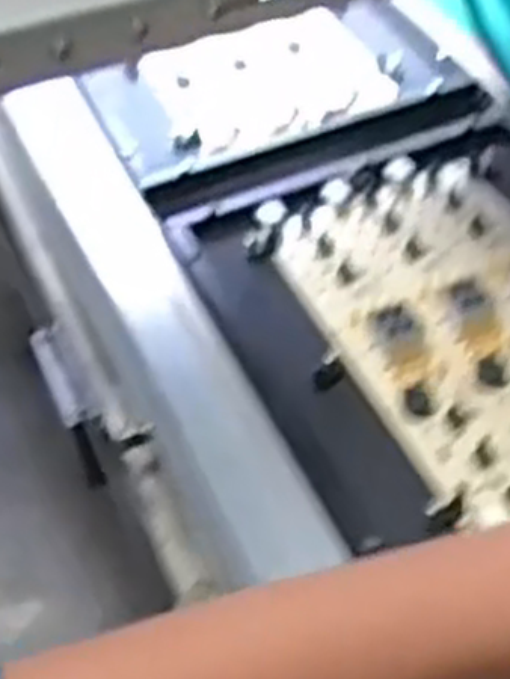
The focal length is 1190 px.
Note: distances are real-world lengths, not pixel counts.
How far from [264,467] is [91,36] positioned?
0.237 meters

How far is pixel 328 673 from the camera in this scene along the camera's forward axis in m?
0.337

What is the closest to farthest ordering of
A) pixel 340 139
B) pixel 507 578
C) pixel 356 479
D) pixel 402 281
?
1. pixel 507 578
2. pixel 356 479
3. pixel 402 281
4. pixel 340 139

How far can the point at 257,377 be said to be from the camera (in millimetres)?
586

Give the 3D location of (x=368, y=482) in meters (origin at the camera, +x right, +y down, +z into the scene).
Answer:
(0.051, 0.064, 0.529)

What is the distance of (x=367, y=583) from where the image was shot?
1.145ft

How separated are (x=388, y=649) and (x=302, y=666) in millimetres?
27

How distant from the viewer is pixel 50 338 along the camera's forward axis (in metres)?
0.827

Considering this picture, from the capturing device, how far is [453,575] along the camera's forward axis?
0.352 m

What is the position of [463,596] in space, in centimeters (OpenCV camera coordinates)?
(6.3, 7.8, 35.0)

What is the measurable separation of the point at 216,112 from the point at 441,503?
36.3cm

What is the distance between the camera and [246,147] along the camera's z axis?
0.760 metres

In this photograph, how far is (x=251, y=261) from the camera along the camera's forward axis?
0.674 m

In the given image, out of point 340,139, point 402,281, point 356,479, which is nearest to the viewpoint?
point 356,479

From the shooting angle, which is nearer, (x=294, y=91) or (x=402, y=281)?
(x=402, y=281)

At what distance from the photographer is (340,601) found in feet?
1.133

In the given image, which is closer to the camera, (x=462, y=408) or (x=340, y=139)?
(x=462, y=408)

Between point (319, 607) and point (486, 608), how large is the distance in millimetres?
51

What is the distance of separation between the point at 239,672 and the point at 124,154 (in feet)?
1.570

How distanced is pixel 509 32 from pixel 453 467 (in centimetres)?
23.3

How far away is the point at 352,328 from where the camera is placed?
61.7cm

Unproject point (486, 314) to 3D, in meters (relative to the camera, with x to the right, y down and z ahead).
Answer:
(0.118, -0.013, 0.601)

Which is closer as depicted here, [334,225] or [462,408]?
[462,408]
